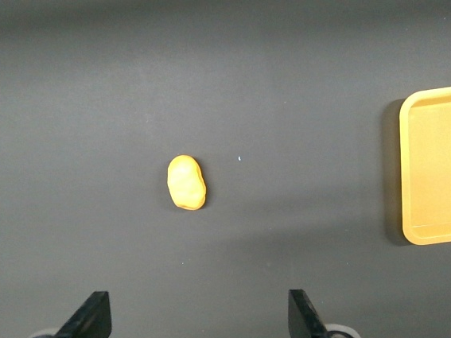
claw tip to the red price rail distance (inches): Not in the image
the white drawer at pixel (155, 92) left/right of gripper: Not in frame
